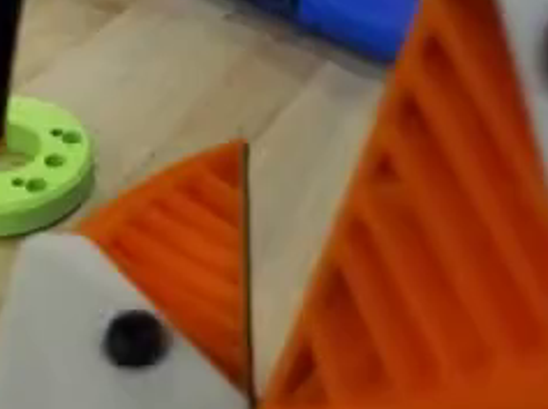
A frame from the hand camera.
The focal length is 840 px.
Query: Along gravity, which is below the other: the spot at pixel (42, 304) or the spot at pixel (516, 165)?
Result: the spot at pixel (42, 304)
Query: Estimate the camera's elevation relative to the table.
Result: ~28.3 centimeters
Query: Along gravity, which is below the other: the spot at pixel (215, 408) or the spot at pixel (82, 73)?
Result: the spot at pixel (82, 73)
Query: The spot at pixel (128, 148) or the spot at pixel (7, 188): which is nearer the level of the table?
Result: the spot at pixel (128, 148)
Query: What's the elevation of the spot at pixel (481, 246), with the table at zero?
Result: ~22.4 centimeters
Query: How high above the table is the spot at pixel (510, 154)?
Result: ~23.6 centimeters
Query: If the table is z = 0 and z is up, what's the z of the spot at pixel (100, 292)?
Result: ~19.2 centimeters
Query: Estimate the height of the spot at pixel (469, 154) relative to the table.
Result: ~23.4 centimeters
